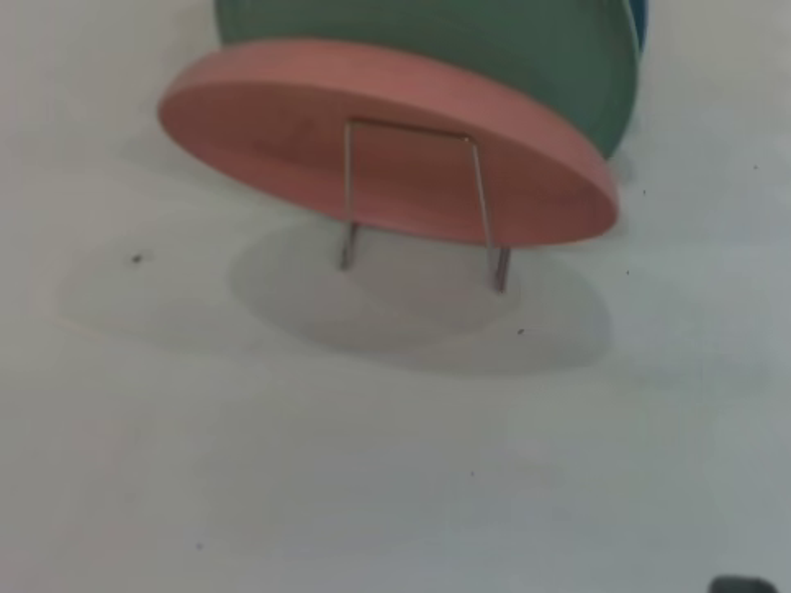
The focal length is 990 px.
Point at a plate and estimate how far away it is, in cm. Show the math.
Pixel: (259, 110)
Edge pixels: (169, 90), (615, 189)
Span in pixels = sqrt((615 - 169)^2 + (189 - 90)^2) = 457 px
True span: about 18.4 cm
Depth = focal length * true span / span in pixels = 990 * 18.4 / 457 = 39.9 cm
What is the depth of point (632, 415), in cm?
49.3
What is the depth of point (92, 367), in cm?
50.0
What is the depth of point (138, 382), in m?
0.496
